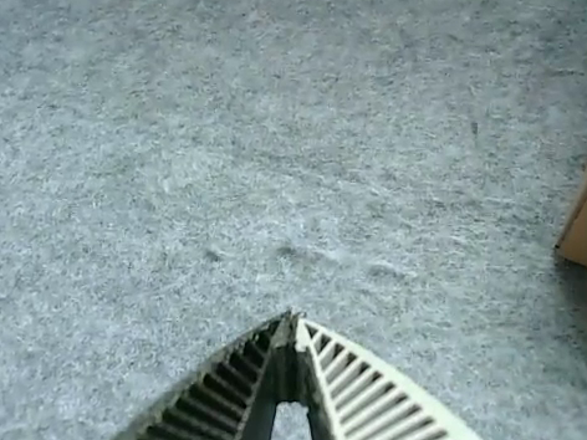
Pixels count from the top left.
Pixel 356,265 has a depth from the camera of 7.9 in.
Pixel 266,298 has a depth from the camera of 7.9 in.
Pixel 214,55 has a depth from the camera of 10.8 in.
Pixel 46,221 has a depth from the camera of 9.3 in.
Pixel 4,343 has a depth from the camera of 8.2 in.
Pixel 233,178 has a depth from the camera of 9.1 in.
